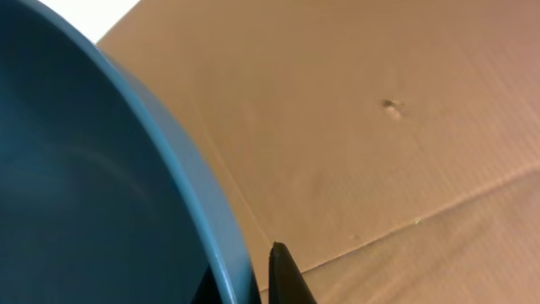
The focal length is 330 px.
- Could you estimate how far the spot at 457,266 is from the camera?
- About 0.336 m.
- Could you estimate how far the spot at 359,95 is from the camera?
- About 0.347 m.
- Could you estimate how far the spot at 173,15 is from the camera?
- About 0.413 m.
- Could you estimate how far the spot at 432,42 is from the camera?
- About 0.321 m.
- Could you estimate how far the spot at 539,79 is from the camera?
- About 0.298 m.
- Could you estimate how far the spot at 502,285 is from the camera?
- About 0.325 m.
